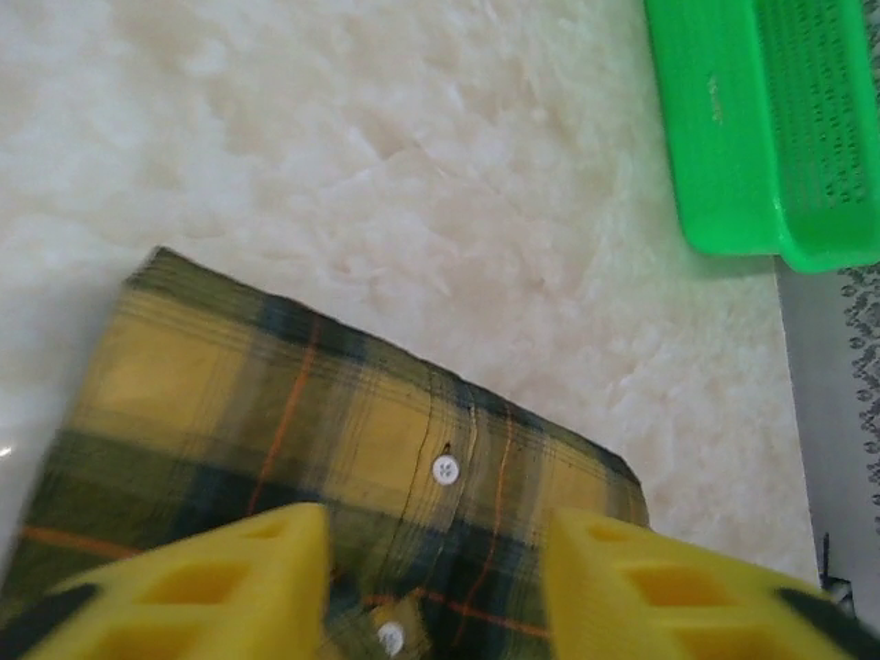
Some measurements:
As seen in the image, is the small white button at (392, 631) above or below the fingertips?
Below.

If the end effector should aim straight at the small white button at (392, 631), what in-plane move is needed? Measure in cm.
1.8 cm to the left; 14.3 cm down.

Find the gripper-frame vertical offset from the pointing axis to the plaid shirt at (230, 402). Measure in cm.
4.6 cm down.

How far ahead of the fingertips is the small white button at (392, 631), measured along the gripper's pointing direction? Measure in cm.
8.1 cm.

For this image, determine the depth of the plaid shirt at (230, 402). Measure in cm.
21.3 cm.

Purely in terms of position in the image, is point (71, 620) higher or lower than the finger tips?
Lower.

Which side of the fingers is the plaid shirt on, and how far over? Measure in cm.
8.1 cm to the left.

